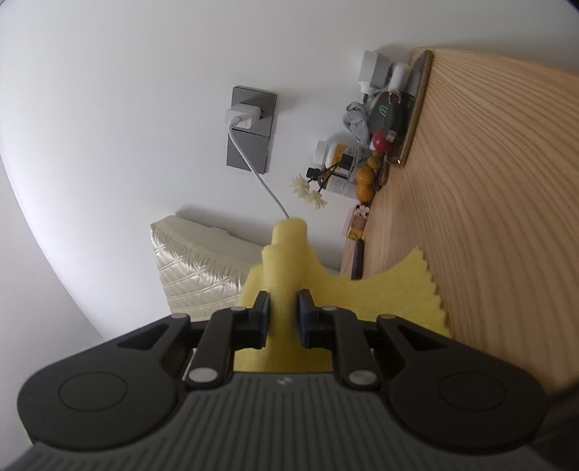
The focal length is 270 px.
> From the camera, how far is point (342, 53) in centimetres?
34.1 cm
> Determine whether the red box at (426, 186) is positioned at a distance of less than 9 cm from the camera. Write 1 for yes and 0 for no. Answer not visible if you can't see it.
not visible
> Is the gap between the camera and point (234, 328) smaller than 5 cm? Write 1 for yes and 0 for no.
0
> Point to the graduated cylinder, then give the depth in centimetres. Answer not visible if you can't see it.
not visible
> Point to a folded yellow cloth. Answer not visible if you can't see it.
(285, 253)
